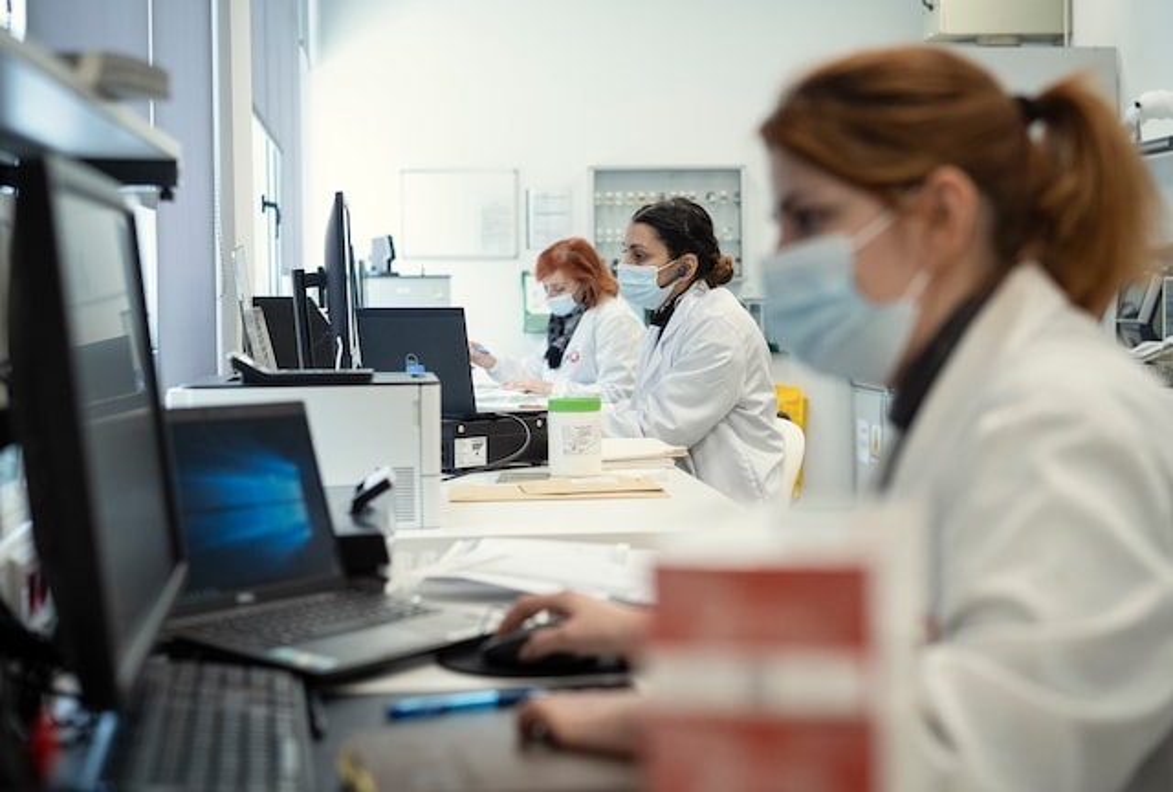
- Which one's further back, the computer monitor located at (92, 426) or the laptop located at (283, 556)?
- The laptop.
- What is the longest measurement of the paper document located at (539, 569)? Give it in metres.
- Approximately 0.24m.
- Which lies at the greater depth: the white face mask located at (836, 308) or the paper document located at (539, 569)?
- The paper document.
- Could you work out the distance between the white face mask located at (836, 308) and the computer monitor located at (92, 426)? Give it in metres.
- Approximately 0.59m.
- What's the as-the-crow-flies distance from the keyboard located at (306, 618) to the laptop located at (283, 556)? Give it in metres.
- Approximately 0.10m.
- Range to the keyboard located at (306, 618)? Give it in metres.
- Approximately 1.80m.
